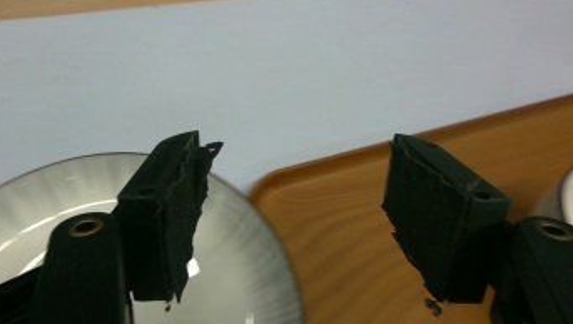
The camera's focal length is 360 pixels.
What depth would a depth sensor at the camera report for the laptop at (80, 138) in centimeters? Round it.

Can't see any laptop.

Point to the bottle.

Not in frame.

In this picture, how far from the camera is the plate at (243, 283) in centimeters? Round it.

19 centimeters.

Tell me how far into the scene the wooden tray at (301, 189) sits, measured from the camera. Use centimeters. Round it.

24 centimeters.

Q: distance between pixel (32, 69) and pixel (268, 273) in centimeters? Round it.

25 centimeters.

